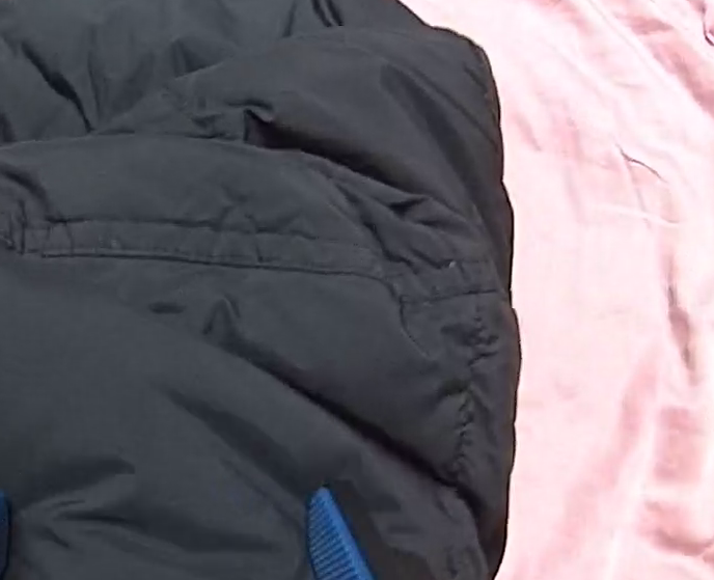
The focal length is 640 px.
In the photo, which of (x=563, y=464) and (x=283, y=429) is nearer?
(x=283, y=429)

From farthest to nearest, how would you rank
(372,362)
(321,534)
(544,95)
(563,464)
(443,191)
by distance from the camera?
1. (544,95)
2. (563,464)
3. (443,191)
4. (372,362)
5. (321,534)

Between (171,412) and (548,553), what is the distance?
14.0cm

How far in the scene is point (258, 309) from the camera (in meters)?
0.128

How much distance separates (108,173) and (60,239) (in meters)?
0.020

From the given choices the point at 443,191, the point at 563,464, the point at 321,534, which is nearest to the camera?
the point at 321,534

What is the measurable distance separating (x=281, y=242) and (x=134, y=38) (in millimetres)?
131

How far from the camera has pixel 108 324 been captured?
11.9 centimetres

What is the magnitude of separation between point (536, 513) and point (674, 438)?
5.9 centimetres

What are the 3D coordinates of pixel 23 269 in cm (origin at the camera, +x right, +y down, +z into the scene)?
(-6.9, -0.5, 12.1)

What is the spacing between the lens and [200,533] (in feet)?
0.349

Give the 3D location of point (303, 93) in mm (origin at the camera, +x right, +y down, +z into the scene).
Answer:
(-12, -52, 165)

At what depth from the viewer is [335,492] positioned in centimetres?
11.0

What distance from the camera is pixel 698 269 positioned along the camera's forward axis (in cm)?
23.3

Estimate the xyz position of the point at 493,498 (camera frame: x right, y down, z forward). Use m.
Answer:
(0.032, 0.045, 0.135)

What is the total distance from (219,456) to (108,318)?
1.40 inches

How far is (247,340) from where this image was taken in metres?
0.124

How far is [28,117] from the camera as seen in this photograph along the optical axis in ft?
0.684

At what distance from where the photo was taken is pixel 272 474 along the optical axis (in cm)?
11.6

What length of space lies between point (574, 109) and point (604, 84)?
0.026 metres

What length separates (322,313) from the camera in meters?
0.129

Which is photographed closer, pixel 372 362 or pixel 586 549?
pixel 372 362

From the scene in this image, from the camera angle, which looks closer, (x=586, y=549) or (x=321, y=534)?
(x=321, y=534)
